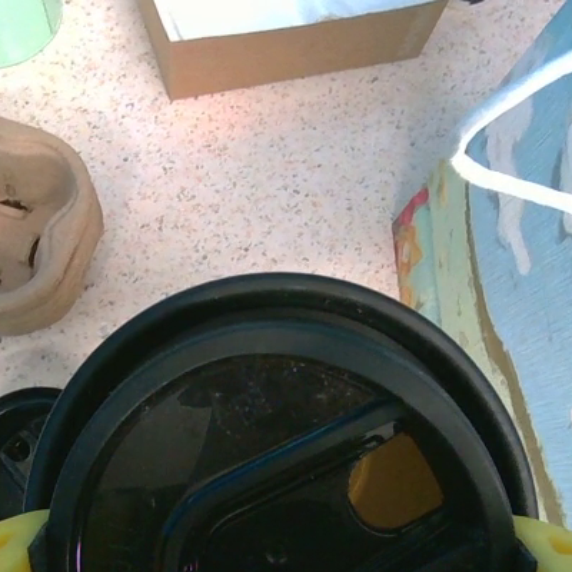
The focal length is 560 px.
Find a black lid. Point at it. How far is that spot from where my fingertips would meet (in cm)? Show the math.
Where the fingertips would meet: pixel (277, 546), depth ≈ 9.3 cm
Black lid: pixel (220, 554), depth ≈ 8.5 cm
Ahead = object depth − fingertip depth = 8.5 − 9.3 = -0.8 cm
Right of the fingertips ≈ -0.9 cm
Down from the fingertips ≈ -0.2 cm
Straight-line distance = √(ahead² + right² + down²) = √((-0.8)² + (-0.9)² + (-0.2)²) = 1.2 cm
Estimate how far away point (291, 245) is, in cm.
39.0
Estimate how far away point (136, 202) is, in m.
0.380
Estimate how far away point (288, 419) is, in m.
0.084
